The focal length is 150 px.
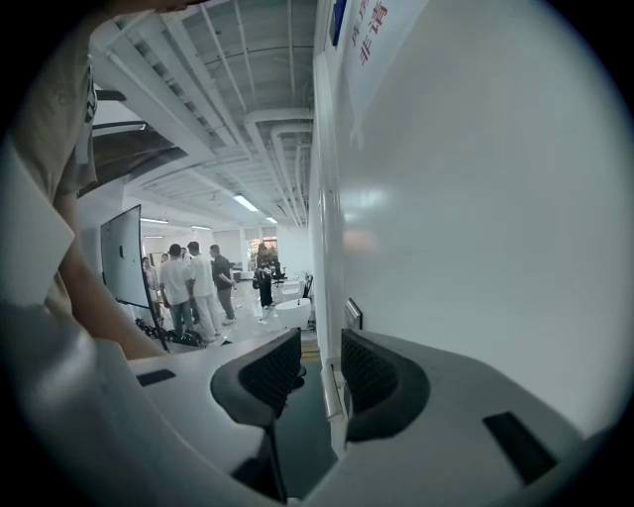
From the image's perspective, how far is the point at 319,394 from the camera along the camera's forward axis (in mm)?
1037

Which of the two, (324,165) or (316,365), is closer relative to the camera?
(324,165)

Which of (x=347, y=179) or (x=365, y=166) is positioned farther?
(x=347, y=179)

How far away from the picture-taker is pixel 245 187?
240.7 centimetres

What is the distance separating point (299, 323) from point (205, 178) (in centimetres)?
283.0

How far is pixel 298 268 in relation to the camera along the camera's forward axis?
4358 mm

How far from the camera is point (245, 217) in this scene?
385.7 centimetres

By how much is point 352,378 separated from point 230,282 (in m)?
3.132

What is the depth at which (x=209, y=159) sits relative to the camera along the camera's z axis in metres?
1.342

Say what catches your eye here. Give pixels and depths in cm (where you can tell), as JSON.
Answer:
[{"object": "monitor", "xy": [123, 258]}, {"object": "pale bar", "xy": [328, 387], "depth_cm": 19.8}]

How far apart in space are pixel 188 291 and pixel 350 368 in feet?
9.433

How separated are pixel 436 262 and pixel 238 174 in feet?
8.405

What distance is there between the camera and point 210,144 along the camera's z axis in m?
1.188

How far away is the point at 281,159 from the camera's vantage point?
1.444 m

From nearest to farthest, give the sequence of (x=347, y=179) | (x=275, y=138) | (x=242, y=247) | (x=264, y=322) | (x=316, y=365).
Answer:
(x=347, y=179) < (x=275, y=138) < (x=316, y=365) < (x=264, y=322) < (x=242, y=247)

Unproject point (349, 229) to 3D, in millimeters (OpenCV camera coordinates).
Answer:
(54, -48, 270)

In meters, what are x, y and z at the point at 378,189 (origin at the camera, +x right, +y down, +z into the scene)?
(0.062, -0.069, 0.144)

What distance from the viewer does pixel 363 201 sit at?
0.193 m
